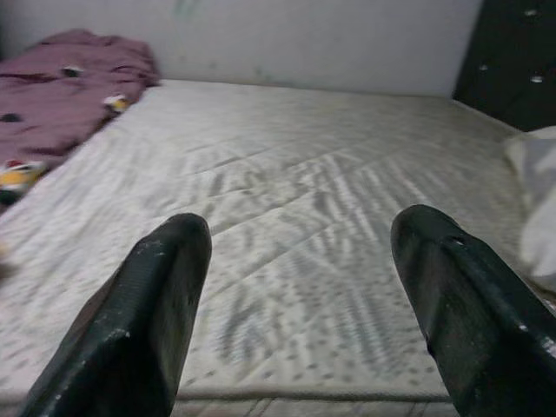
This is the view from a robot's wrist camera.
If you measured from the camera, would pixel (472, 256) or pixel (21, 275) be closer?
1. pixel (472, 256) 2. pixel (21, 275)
1

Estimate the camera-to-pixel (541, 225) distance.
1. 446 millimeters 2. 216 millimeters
1

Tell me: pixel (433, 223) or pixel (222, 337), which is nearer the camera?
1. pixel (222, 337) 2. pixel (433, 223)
2

